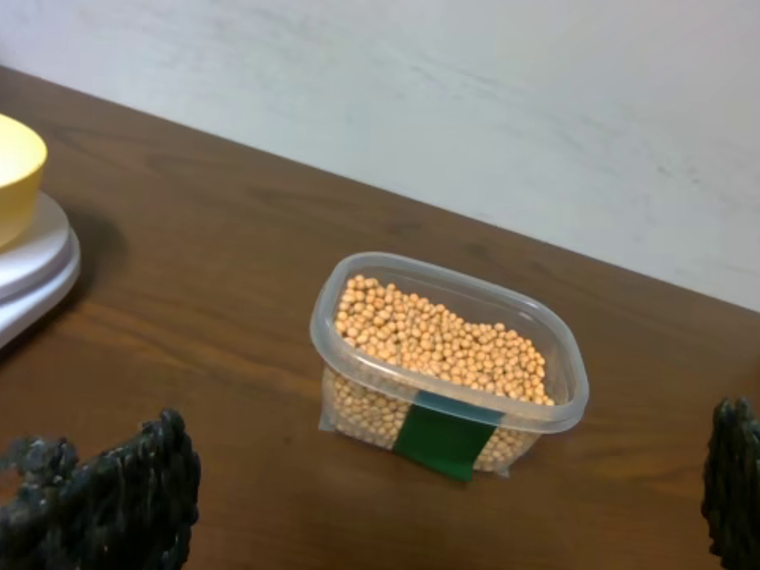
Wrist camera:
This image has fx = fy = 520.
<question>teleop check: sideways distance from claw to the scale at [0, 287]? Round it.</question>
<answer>9 in left to line up with the scale at [0, 287].</answer>
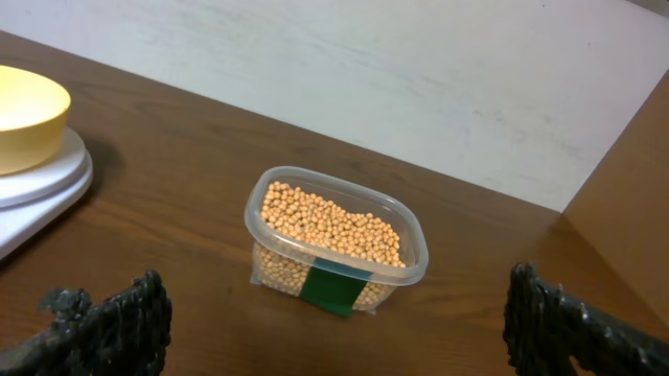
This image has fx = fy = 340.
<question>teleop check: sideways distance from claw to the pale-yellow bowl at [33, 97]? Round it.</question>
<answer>10 in left to line up with the pale-yellow bowl at [33, 97].</answer>
